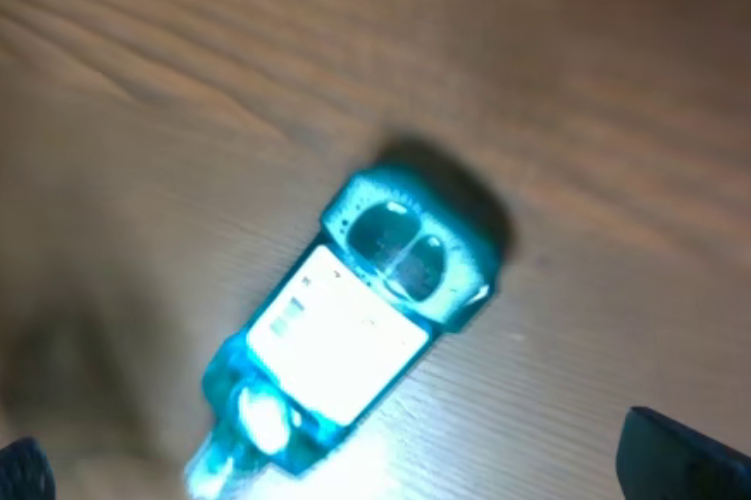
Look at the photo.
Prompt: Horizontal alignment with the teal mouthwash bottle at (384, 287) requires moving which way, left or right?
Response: right

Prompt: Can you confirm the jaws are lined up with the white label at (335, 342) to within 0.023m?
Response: no

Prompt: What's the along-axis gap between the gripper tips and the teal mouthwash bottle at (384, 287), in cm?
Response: 12.4

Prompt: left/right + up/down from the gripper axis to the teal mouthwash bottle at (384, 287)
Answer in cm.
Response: 2.6 right and 2.6 down

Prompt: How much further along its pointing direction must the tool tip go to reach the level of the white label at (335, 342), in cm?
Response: 12.2

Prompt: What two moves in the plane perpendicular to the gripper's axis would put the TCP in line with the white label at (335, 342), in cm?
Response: 0.7 right and 5.0 down

